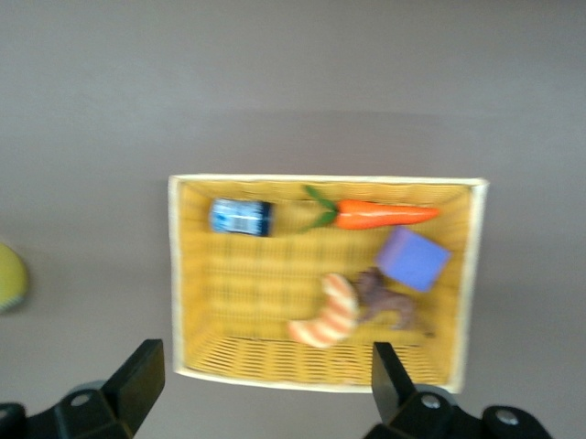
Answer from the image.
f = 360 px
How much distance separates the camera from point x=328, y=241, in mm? About 510 mm.
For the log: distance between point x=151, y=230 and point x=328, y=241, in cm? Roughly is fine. Roughly 26 cm in a straight line.
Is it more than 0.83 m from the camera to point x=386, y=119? no
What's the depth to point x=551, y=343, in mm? Its depth is about 524 mm.
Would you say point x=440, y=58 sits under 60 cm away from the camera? yes
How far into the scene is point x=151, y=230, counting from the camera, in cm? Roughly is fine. 52 cm or so.
